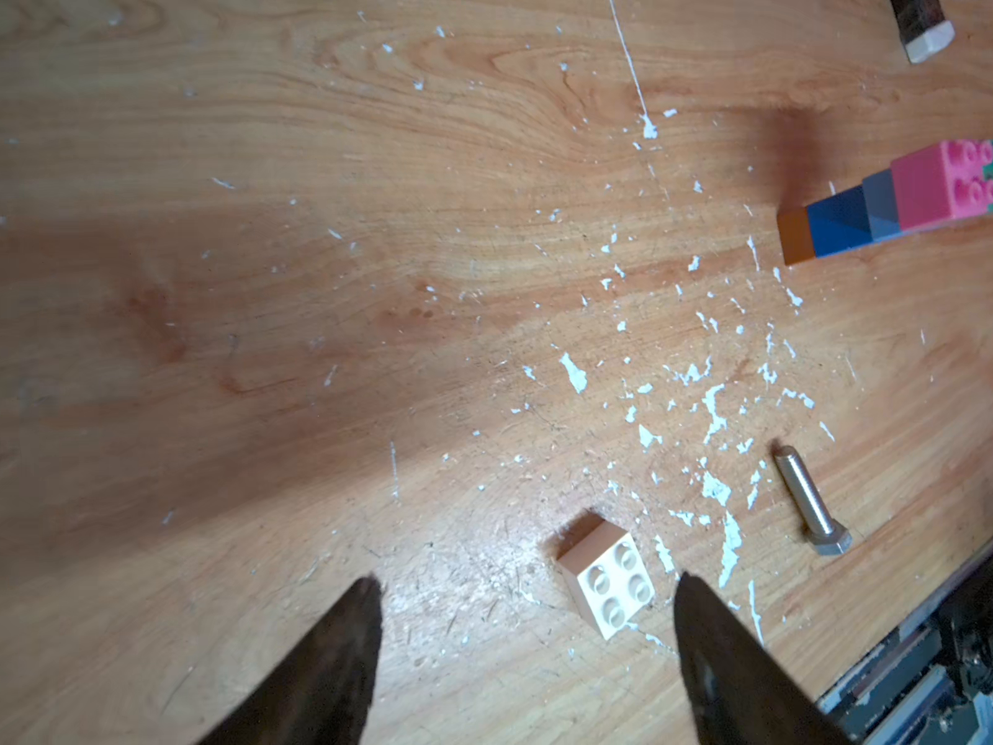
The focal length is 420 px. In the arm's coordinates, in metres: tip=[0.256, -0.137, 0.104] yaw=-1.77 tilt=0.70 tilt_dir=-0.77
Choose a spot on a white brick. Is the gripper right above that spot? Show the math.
White brick: pixel (607, 582)
Going straight down, the gripper lands at: (435, 508)
Gap right in the picture ≈ 0.071 m
Gap up in the picture ≈ -0.032 m
Picture right, in the arm's axes = (cos(yaw), sin(yaw)) = (cos(-1.77), sin(-1.77)) = (-0.198, -0.980)
Picture up, in the arm's axes = (-sin(yaw), cos(yaw)) = (0.980, -0.198)
Move = gap right · picture right + gap up · picture up = 0.071 · (-0.198, -0.980) + (-0.032) · (0.980, -0.198) = (-0.045, -0.063) m
Target = tip + move = (0.256, -0.137) + (-0.045, -0.063) = (0.211, -0.200) m
Length of the move = √((-0.045)² + (-0.063)²) = 0.077 m
Lined up (within 0.02 m)? 0.077 ≥ 0.02, so no
